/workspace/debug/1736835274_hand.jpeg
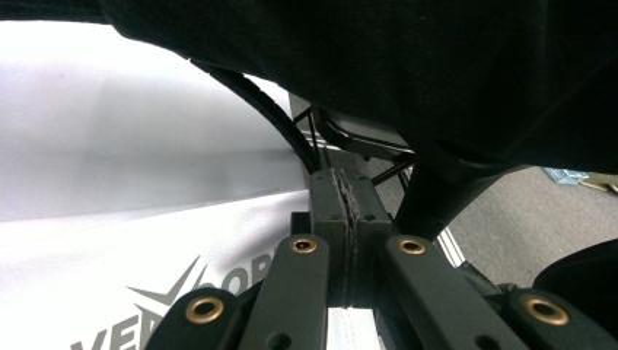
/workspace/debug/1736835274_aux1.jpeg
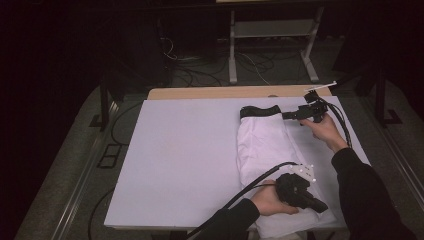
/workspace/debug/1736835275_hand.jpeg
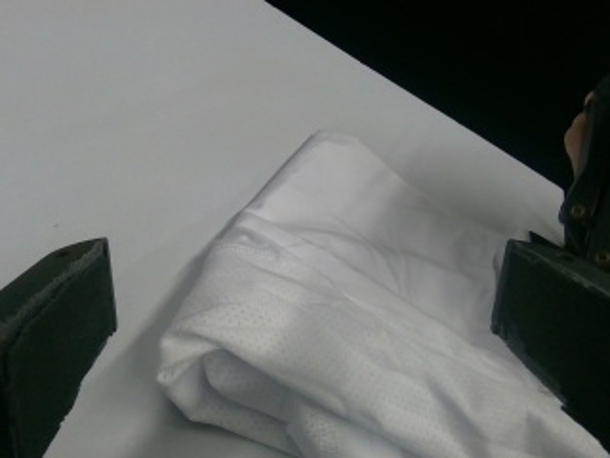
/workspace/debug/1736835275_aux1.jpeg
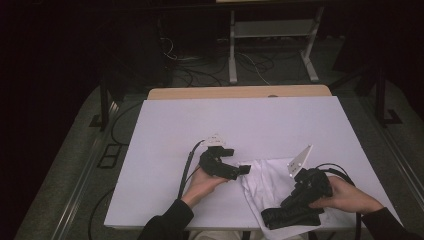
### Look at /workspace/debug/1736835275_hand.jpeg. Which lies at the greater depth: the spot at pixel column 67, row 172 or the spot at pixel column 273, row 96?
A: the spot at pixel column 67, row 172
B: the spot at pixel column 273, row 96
B

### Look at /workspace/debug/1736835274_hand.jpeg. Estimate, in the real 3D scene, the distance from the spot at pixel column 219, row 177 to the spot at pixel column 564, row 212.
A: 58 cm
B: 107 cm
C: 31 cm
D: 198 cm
D

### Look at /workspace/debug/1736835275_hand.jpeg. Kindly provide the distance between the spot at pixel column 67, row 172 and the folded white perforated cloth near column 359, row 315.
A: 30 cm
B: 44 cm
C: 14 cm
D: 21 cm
C

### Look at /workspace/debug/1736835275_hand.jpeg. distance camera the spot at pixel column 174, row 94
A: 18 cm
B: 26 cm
B

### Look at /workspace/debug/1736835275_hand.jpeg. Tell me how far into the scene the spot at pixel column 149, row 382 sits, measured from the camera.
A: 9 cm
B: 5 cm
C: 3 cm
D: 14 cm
D

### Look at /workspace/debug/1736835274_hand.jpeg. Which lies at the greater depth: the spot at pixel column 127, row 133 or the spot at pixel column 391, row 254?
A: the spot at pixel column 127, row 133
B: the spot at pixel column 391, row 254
A

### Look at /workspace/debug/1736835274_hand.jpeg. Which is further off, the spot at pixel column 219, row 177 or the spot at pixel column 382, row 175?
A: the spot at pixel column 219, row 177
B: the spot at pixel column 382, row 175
B

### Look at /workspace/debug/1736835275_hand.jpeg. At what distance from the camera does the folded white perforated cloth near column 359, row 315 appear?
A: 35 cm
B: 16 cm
B

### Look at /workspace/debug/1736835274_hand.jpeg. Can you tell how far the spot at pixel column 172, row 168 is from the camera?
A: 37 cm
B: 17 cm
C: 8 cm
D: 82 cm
B

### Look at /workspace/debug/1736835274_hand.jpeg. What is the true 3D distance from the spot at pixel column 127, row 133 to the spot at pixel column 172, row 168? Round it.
3 cm.

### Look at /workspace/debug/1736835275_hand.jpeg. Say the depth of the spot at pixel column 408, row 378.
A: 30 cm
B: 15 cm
B

